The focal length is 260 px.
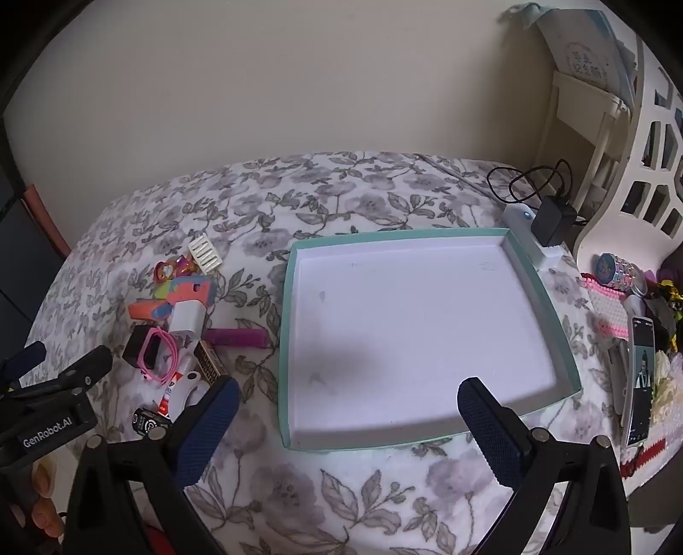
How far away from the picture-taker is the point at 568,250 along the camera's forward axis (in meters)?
0.32

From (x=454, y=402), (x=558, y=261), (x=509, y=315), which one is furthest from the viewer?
(x=558, y=261)

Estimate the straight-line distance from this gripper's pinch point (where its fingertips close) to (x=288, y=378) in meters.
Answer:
0.13

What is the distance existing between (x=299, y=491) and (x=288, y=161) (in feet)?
1.90

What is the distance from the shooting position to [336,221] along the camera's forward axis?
1.216 feet

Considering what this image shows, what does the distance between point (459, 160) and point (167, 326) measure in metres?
0.62

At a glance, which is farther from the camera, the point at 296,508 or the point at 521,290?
the point at 521,290

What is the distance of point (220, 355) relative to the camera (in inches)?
10.51

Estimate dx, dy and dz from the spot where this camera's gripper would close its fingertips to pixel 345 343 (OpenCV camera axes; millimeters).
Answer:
(-2, 6, 134)

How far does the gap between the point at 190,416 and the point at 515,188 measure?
0.59 m

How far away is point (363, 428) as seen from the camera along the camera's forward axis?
215 mm

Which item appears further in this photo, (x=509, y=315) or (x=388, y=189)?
(x=388, y=189)

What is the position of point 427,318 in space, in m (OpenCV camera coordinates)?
(0.086, 0.019, 0.270)

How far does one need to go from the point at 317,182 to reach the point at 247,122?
0.27 m

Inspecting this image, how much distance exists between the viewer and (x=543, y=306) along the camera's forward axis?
9.71 inches

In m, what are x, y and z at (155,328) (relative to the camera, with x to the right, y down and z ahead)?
(-0.225, 0.032, 0.249)

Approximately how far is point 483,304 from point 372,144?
1.442 feet

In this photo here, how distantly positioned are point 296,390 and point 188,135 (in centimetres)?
67.9

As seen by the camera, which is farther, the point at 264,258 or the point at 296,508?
the point at 264,258

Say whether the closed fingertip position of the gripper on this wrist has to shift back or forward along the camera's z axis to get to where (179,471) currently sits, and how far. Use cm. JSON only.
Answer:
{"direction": "back", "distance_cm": 7.6}

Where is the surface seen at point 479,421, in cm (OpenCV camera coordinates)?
(5.0, 4.5, 8.1)

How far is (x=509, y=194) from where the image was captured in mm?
402

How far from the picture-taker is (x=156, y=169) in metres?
0.56

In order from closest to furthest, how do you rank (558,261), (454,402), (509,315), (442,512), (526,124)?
(442,512)
(454,402)
(509,315)
(558,261)
(526,124)

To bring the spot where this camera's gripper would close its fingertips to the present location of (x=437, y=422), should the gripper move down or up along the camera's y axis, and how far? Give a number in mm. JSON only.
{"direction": "down", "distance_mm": 74}

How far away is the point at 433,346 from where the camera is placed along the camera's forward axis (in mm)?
252

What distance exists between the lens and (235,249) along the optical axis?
36.0 cm
